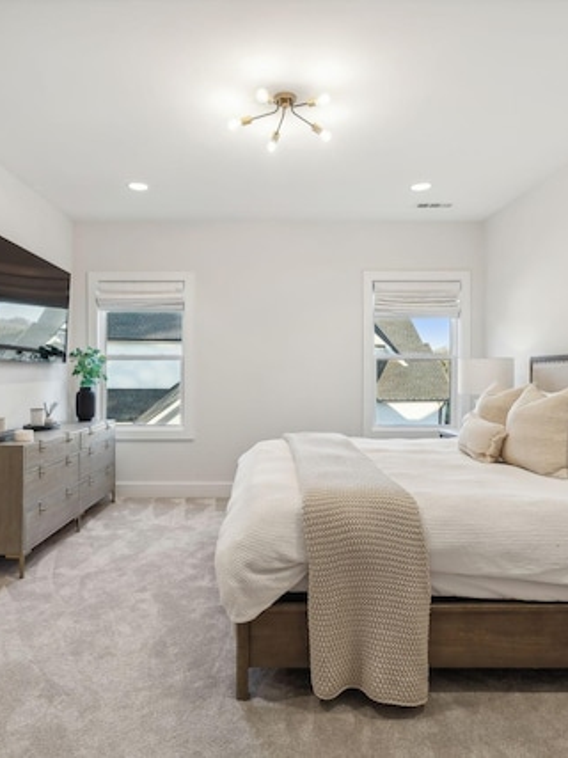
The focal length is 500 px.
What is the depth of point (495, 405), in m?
3.06
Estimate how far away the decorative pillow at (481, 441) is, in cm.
284.4
